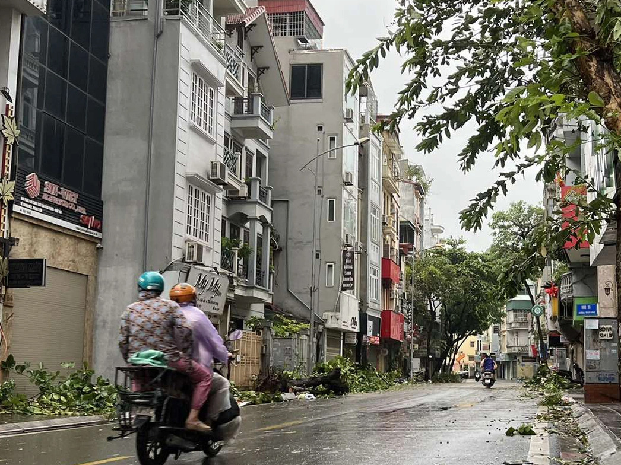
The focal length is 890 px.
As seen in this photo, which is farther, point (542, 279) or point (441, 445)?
point (542, 279)

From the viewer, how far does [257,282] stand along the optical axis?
3809 centimetres

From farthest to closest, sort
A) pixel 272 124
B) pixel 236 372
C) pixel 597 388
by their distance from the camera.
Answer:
pixel 272 124, pixel 236 372, pixel 597 388

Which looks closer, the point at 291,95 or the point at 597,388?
the point at 597,388

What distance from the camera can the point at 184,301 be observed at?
29.4 feet

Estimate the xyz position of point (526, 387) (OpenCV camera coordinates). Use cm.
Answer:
(1109, 801, 4465)

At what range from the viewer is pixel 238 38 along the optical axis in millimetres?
40678

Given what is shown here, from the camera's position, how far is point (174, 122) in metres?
29.1

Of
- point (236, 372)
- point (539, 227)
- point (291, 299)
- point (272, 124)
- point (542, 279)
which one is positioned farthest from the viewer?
point (542, 279)

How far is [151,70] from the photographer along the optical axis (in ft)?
95.5

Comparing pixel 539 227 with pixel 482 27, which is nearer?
pixel 482 27

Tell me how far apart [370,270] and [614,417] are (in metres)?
44.3

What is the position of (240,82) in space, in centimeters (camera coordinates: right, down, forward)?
(-278, -610, 3678)

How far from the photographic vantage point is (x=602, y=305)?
31185 mm

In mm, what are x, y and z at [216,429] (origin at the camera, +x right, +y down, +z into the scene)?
(-907, 1939, 8868)

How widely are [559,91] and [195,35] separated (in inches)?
979

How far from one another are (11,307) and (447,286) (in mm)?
50156

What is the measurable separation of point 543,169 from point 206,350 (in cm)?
383

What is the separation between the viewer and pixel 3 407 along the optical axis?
66.0 feet

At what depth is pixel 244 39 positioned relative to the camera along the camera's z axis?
41.0 m

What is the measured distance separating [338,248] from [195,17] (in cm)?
2160

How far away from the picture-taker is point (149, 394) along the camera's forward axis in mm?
8218

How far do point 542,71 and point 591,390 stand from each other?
19866mm
